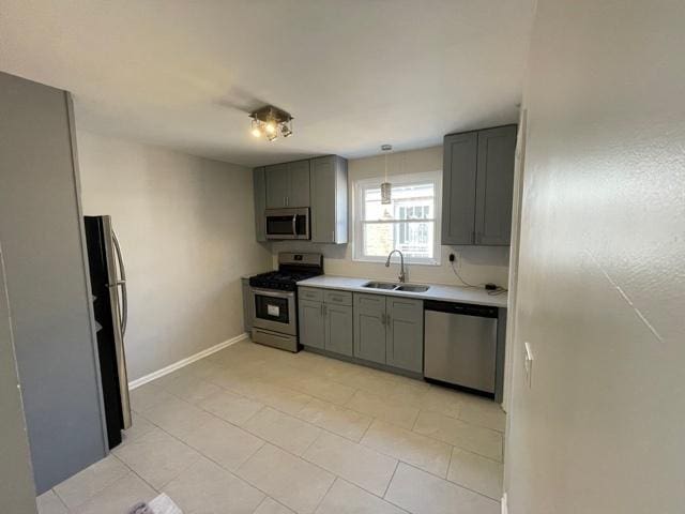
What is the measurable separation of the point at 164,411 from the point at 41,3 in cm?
267

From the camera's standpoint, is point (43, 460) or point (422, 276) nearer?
point (43, 460)

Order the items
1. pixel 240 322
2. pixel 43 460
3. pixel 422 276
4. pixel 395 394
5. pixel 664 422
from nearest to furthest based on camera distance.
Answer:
pixel 664 422
pixel 43 460
pixel 395 394
pixel 422 276
pixel 240 322

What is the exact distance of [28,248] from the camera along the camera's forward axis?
1597 mm

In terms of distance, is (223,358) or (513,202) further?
(223,358)

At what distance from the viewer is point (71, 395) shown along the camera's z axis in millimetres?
1799

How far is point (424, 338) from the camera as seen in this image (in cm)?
274

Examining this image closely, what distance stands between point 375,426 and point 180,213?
2959 mm

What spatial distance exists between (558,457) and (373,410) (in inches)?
80.6

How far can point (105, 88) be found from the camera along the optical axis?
176cm

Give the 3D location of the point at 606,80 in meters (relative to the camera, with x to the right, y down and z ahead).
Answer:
(0.37, -0.25, 0.40)

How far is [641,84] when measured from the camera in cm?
30

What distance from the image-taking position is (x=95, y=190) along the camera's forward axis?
8.32 feet

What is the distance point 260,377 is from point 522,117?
3.08 meters

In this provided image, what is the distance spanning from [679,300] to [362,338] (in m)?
2.98

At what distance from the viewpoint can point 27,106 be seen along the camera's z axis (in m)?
1.59

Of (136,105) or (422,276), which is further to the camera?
(422,276)

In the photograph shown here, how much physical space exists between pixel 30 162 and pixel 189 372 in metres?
2.32

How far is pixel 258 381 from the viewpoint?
113 inches

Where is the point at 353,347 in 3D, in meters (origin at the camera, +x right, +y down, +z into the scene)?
(0.12, 1.00, 3.14)

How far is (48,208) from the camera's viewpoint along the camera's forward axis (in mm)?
1666

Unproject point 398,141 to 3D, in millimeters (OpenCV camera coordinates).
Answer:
(581, -1190, 2936)

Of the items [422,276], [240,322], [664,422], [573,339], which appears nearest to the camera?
[664,422]
